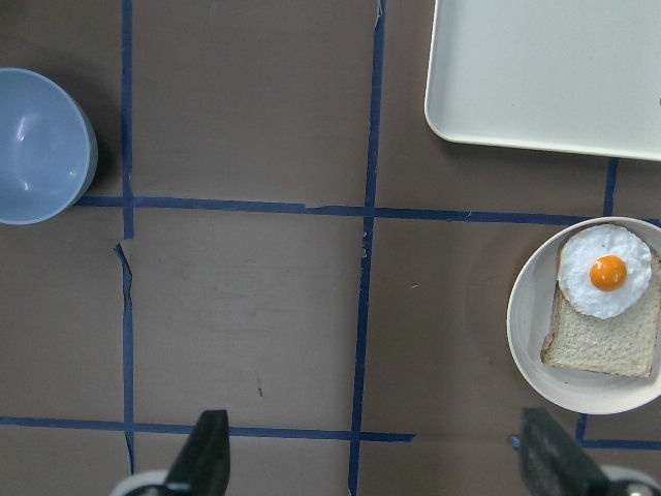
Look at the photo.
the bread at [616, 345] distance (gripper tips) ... 42.5 cm
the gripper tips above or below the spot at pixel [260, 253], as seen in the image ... below
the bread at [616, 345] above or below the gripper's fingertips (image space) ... above
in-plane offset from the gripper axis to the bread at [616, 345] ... right 27.1 cm, down 7.6 cm
